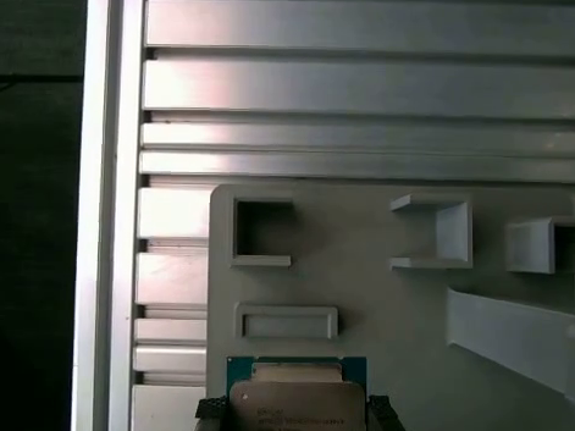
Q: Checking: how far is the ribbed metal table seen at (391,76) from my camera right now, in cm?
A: 30.4
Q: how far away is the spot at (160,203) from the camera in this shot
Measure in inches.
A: 11.6
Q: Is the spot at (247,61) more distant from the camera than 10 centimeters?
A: yes
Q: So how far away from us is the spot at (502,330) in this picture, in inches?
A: 8.8
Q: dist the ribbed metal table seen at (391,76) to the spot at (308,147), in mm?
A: 68
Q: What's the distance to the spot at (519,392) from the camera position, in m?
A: 0.286
